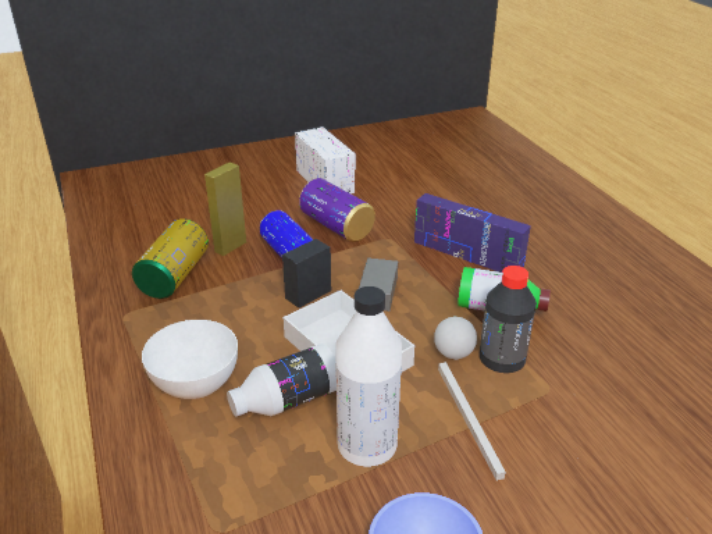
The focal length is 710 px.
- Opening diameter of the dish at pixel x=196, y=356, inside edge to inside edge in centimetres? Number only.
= 11.1
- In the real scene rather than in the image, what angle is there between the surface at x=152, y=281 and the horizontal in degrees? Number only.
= 90
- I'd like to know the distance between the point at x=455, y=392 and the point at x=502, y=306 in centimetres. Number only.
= 11.7
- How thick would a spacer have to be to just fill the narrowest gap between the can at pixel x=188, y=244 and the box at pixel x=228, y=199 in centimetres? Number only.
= 1.4
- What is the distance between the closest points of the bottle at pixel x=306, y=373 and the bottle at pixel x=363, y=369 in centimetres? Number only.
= 4.0
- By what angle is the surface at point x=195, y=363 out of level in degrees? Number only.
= 1
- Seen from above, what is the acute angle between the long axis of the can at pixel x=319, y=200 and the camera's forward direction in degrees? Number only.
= 41
